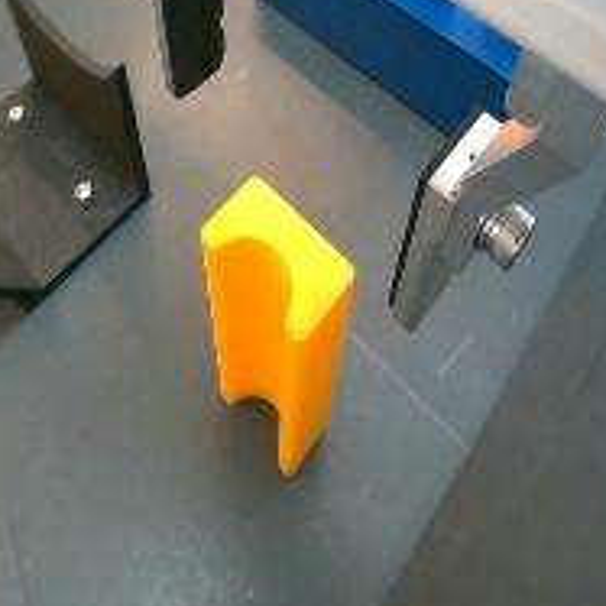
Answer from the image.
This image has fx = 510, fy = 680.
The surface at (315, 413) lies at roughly 218 millimeters from the camera.
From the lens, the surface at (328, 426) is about 253 millimeters away.
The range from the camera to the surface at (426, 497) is 243 millimeters.
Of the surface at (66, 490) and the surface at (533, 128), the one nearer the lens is the surface at (533, 128).
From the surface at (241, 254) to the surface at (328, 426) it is 102 millimeters.
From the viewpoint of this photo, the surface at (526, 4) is 70 millimeters away.
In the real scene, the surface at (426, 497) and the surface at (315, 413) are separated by 66 millimeters, point to point.
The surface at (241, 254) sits 177 millimeters from the camera.
